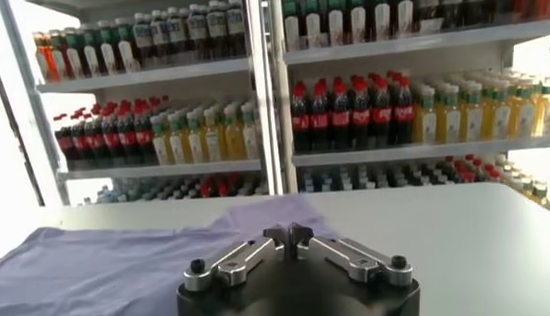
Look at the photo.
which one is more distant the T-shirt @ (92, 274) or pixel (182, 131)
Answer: pixel (182, 131)
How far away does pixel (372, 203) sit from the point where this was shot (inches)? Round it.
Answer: approx. 21 inches
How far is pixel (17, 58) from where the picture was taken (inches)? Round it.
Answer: approx. 74 inches
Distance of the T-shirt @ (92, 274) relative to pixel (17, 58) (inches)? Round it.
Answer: approx. 82 inches
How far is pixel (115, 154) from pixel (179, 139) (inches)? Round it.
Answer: approx. 12 inches
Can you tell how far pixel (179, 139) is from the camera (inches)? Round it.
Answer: approx. 46 inches
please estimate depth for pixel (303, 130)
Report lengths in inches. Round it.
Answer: approx. 43 inches
